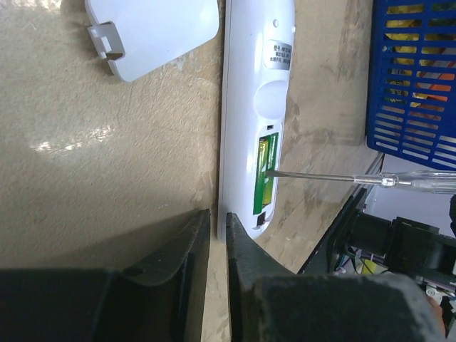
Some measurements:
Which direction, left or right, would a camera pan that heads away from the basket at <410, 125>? Left.
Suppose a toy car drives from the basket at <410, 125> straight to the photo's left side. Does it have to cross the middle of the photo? Yes.
